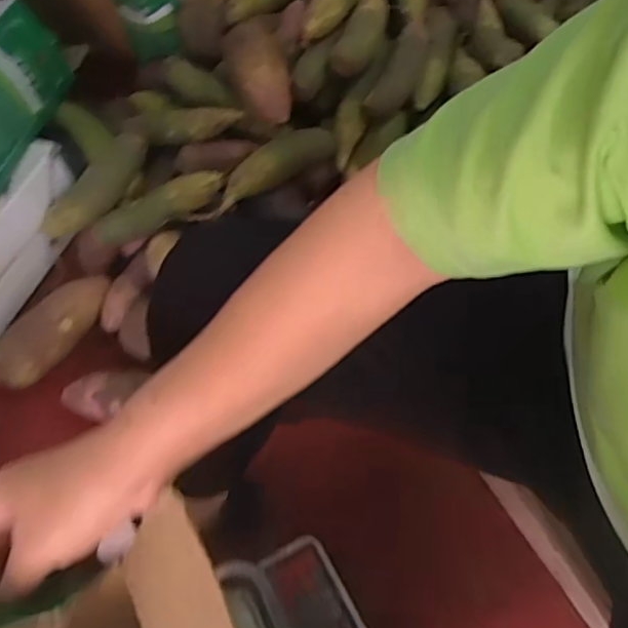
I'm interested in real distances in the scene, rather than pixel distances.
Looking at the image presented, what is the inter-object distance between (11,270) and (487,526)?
697 millimetres

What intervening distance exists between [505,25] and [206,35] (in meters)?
0.49

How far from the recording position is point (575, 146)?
215mm

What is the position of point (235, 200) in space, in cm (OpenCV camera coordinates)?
(-10.8, -16.1, 81.8)

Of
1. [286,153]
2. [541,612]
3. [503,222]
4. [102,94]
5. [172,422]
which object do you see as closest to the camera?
[503,222]

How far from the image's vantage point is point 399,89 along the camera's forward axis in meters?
0.82

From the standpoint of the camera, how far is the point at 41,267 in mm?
871

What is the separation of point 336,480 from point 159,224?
0.40 m

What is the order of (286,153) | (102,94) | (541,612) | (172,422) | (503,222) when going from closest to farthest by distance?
(503,222) < (172,422) < (541,612) < (286,153) < (102,94)

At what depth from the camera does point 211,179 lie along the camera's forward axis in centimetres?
79.8

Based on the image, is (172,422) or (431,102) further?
(431,102)

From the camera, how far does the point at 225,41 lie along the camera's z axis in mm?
804

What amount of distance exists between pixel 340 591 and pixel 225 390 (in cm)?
45.4

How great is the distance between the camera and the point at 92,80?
1073 mm

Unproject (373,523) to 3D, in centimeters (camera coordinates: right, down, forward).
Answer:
(6.9, 23.2, 71.1)

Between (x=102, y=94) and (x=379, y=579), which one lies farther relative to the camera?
(x=102, y=94)

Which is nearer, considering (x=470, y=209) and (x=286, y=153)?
(x=470, y=209)

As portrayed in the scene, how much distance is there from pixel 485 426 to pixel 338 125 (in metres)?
0.54

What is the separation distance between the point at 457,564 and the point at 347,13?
2.413ft

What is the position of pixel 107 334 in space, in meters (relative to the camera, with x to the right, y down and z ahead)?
(-0.275, 0.021, 0.821)

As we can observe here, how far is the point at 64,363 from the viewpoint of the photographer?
806mm

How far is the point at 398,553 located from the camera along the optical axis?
2.313ft

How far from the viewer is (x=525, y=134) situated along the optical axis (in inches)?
9.04
